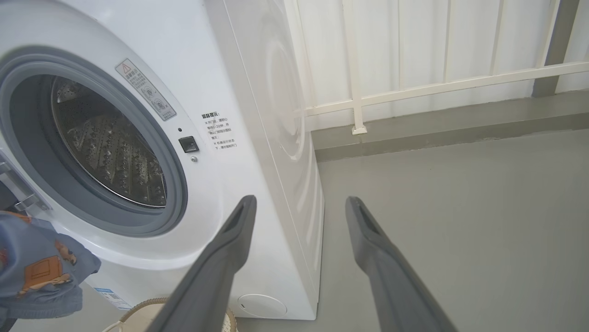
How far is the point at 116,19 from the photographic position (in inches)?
8.47

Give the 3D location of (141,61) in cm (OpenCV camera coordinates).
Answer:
(-17.0, -12.1, 25.1)

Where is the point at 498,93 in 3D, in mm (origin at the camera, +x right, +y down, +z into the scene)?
(911, -329, 954)

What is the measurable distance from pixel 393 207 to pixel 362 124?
42.5 cm

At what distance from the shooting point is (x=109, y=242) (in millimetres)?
458

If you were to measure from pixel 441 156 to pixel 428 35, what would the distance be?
1.523 ft

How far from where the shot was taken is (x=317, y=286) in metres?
0.52

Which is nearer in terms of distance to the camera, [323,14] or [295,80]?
[295,80]

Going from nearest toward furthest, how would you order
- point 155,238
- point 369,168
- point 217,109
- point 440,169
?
point 217,109 < point 155,238 < point 440,169 < point 369,168

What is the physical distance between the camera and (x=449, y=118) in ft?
3.18

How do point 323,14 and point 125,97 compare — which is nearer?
point 125,97

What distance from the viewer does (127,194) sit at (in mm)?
506

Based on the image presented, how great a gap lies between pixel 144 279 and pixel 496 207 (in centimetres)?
92.2

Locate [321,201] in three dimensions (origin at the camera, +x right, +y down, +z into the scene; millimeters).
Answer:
(95, 110, 729)

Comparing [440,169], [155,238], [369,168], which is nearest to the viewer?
[155,238]

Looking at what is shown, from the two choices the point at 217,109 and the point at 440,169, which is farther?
the point at 440,169

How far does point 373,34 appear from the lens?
2.815 feet

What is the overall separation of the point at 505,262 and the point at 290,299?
493 millimetres

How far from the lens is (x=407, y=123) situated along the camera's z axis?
1015 mm

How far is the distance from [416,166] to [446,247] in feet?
1.24

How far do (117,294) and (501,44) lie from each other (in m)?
1.48

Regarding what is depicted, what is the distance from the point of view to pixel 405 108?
105.4 cm

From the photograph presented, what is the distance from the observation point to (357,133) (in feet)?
3.33
